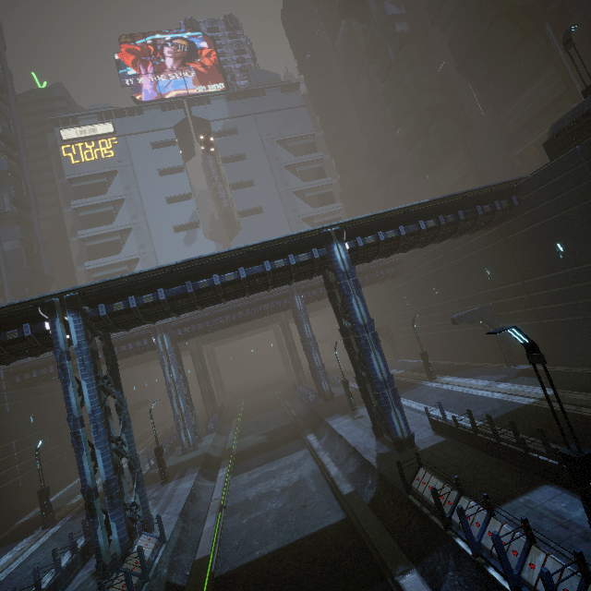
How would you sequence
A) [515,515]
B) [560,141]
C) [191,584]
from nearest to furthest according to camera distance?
[515,515]
[191,584]
[560,141]

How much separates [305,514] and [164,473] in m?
12.3

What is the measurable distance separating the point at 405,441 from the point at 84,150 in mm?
70568

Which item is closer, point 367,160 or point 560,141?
point 560,141

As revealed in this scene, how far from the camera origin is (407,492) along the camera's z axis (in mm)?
11219

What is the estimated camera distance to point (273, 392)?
52812mm

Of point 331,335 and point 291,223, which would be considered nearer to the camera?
point 291,223

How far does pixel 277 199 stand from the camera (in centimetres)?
5972

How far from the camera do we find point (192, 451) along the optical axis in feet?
87.5

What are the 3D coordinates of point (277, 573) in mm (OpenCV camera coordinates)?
(-668, 10327, 10961)

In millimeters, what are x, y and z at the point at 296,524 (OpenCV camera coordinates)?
(63, 10466, 13531)

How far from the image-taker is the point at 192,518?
16125 mm

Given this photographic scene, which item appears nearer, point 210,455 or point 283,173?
point 210,455

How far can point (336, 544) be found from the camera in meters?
11.5

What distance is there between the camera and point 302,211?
60.0 metres

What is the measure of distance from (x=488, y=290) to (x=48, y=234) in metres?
83.3

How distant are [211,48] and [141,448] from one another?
7739 cm

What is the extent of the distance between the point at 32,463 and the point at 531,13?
60.8 metres

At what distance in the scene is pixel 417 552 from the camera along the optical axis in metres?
9.64

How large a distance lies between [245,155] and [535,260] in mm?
55797

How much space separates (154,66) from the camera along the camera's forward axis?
61.3 m

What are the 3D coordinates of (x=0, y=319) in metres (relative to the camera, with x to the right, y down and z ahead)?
(-12.95, 1.03, 12.97)

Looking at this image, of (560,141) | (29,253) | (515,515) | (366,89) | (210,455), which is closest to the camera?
(515,515)
